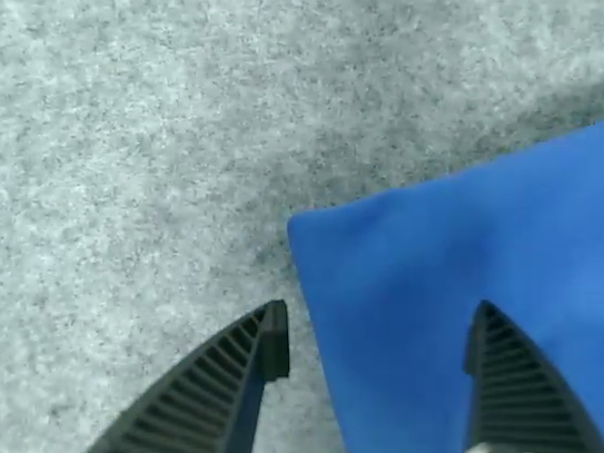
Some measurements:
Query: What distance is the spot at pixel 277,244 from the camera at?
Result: 6.3 inches
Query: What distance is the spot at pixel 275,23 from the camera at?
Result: 6.4 inches
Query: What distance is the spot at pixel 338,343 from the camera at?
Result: 6.0 inches
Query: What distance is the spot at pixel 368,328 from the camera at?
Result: 5.9 inches
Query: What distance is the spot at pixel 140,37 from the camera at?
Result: 6.4 inches
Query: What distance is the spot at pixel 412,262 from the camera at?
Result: 5.9 inches
